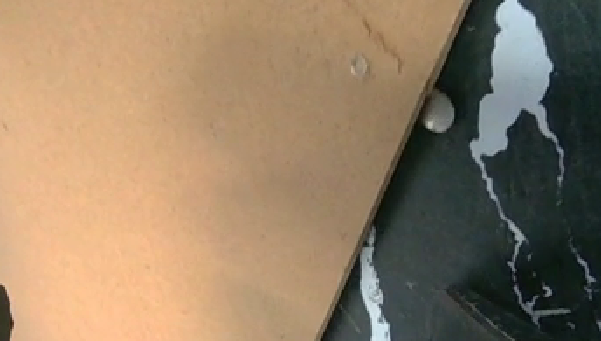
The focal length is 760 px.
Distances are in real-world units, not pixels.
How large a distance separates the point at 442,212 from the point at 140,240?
0.115 metres

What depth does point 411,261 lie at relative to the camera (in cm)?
15.7

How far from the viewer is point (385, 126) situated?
149 millimetres

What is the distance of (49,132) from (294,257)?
11.6cm

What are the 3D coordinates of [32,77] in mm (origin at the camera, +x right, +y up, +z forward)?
(-90, 31, 249)

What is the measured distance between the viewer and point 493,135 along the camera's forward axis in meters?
0.134

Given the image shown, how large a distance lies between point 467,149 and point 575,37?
0.094 ft

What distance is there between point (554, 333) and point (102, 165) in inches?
5.81

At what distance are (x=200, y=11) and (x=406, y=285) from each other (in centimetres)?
7.8

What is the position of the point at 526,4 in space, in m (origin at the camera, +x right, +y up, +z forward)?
(0.035, 0.026, 0.122)

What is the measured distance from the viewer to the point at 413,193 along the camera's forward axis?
0.151 m

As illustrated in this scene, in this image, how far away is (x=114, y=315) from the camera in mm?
262

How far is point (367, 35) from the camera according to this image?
0.144 metres

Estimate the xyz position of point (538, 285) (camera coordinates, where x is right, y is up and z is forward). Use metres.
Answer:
(0.042, -0.021, 0.137)

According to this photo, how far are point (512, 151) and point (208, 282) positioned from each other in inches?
4.19

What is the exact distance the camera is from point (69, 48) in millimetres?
226

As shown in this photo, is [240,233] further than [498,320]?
Yes

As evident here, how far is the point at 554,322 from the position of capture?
5.40 inches

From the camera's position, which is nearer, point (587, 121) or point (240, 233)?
point (587, 121)

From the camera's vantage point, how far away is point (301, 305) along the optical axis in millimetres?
185

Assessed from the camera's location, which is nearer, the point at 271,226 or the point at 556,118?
the point at 556,118
